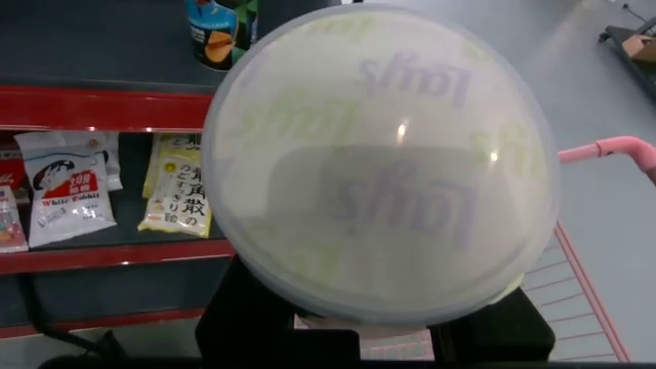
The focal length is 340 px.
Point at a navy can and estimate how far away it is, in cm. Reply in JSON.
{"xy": [221, 18], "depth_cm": 28.9}
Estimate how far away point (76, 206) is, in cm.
62.8
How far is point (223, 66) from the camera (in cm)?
33.3
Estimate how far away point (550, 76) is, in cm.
212.5
